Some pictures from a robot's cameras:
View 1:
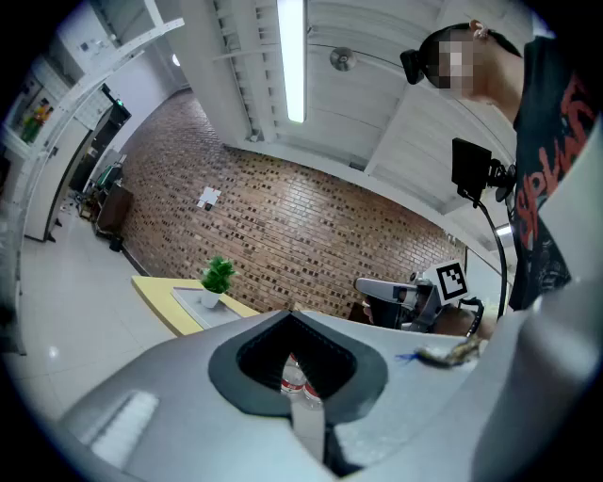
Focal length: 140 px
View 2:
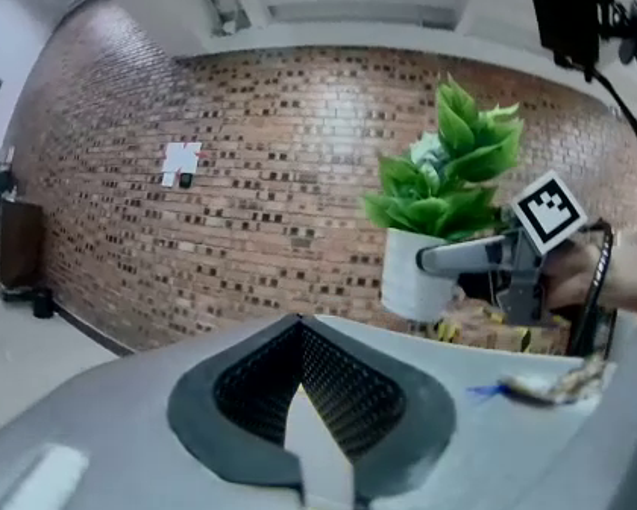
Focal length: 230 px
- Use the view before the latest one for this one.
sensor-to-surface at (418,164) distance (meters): 1.55
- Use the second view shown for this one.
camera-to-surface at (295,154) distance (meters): 1.29
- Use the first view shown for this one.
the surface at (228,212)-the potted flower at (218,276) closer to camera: potted flower at (218,276)
